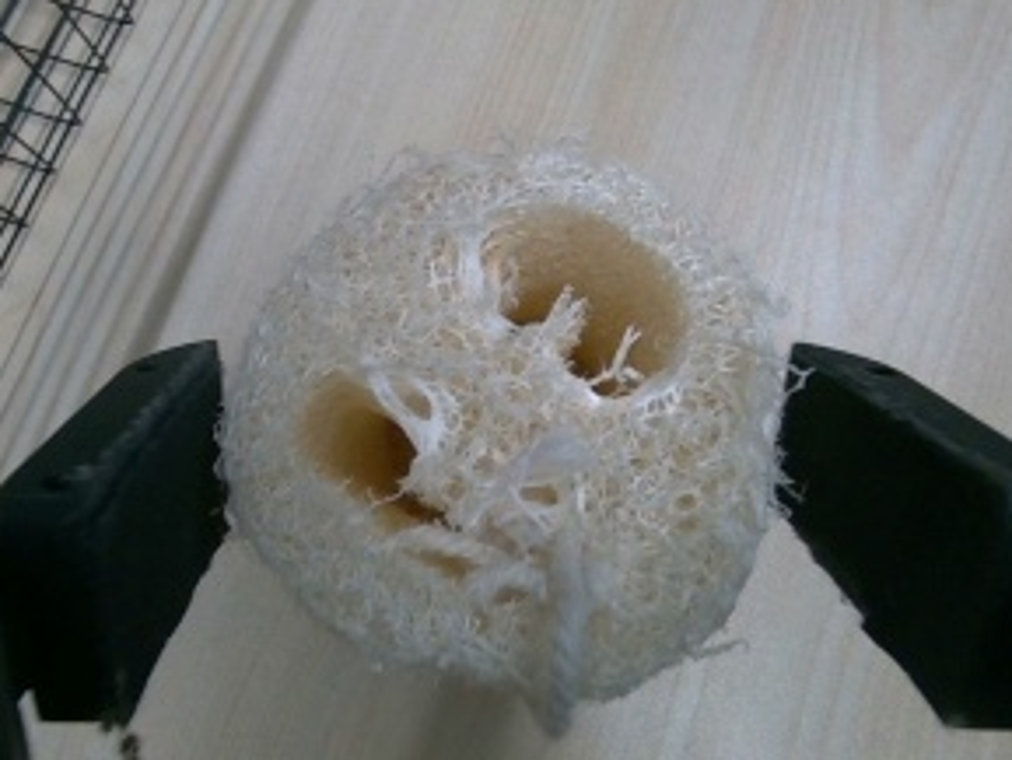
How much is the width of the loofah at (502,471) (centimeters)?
about 5.9 centimetres

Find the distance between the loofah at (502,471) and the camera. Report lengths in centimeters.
about 7.7 centimetres

